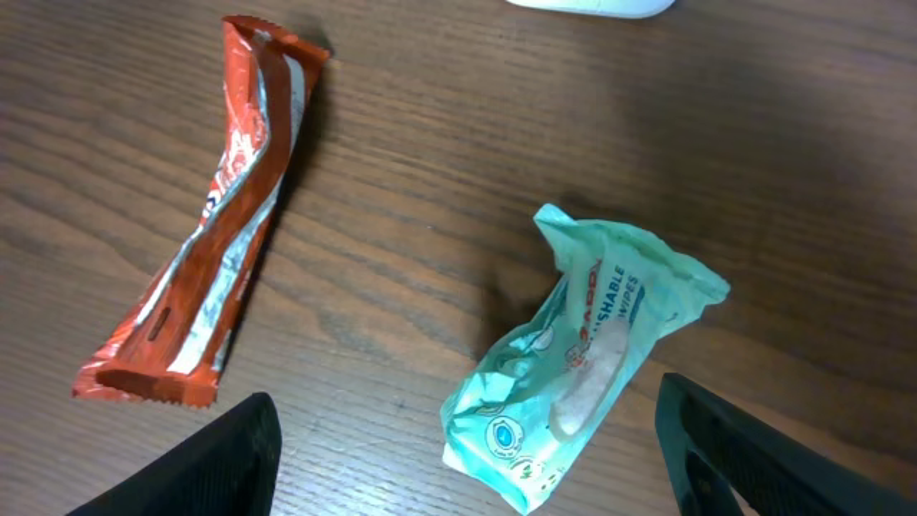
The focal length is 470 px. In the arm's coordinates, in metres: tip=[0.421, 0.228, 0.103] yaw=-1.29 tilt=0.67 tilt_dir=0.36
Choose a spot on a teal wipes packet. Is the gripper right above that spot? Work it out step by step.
Teal wipes packet: pixel (523, 413)
Spot straight below the gripper: (466, 403)
Gap right in the image ≈ 0.020 m
Gap up in the image ≈ -0.003 m
Image right, in the arm's axes = (cos(yaw), sin(yaw)) = (cos(-1.29), sin(-1.29)) = (0.277, -0.961)
Image up, in the arm's axes = (-sin(yaw), cos(yaw)) = (0.961, 0.277)
Move = gap right × image right + gap up × image up = 0.020 × (0.277, -0.961) + (-0.003) × (0.961, 0.277) = (0.003, -0.020) m
Target = tip + move = (0.421, 0.228) + (0.003, -0.020) = (0.424, 0.208) m
Distance to move = √(0.003² + (-0.020)²) = 0.02022 m
Lined up (within 0.02 m)? 0.02022 ≥ 0.02, so no
